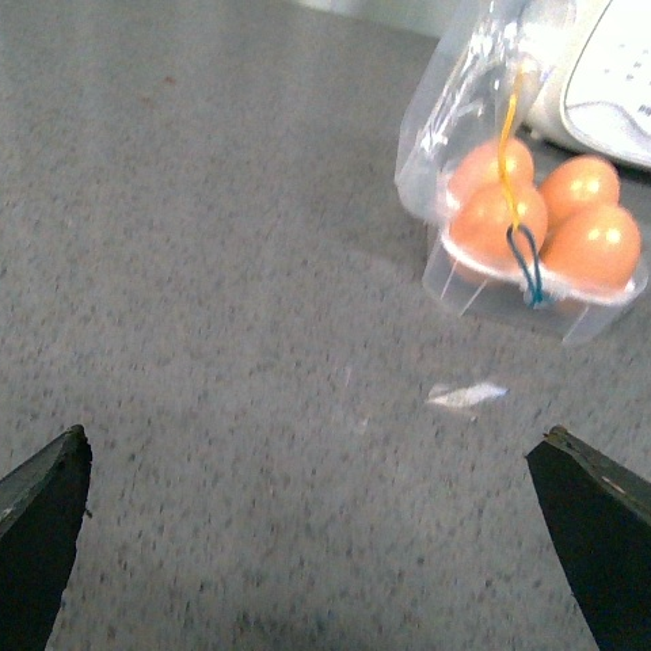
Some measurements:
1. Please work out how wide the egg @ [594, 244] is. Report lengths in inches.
The real-world width of the egg @ [594, 244] is close to 1.5 in.
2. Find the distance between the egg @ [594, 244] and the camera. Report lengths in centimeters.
From where the picture was taken, the egg @ [594, 244] is about 24.4 cm away.
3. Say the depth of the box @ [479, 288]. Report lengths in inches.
In camera coordinates, the box @ [479, 288] has a depth of 10.2 in.
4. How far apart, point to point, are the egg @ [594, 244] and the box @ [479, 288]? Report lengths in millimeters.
Taking depth into account, the egg @ [594, 244] and the box @ [479, 288] are 53 mm apart.
